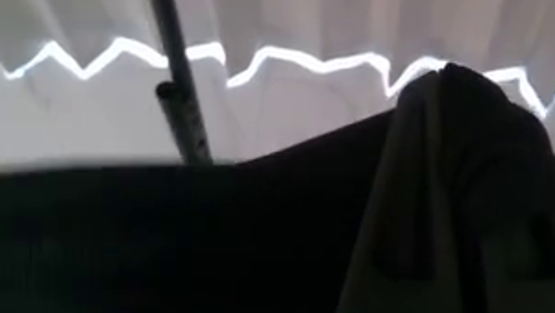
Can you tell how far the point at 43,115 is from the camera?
153 centimeters
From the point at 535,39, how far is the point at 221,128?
78 centimeters
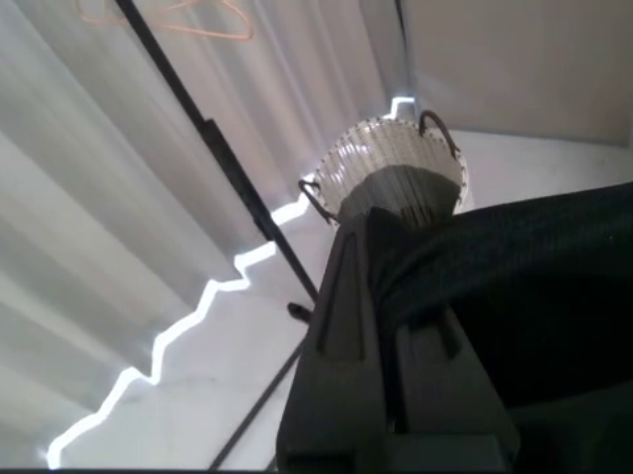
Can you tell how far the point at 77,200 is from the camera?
114 centimeters
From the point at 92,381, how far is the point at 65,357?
13 centimeters
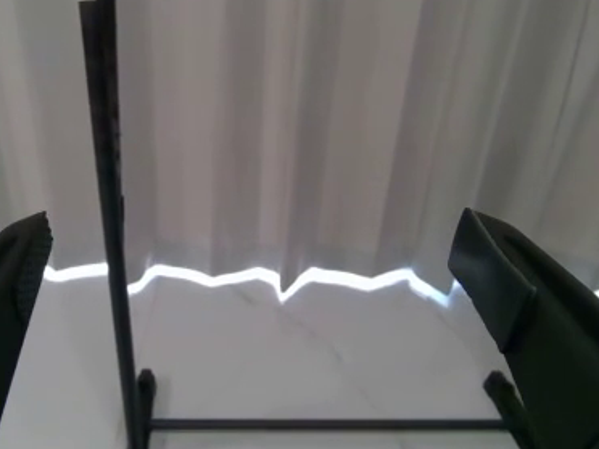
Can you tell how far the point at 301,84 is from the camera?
115 centimeters
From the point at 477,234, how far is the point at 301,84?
97 centimeters
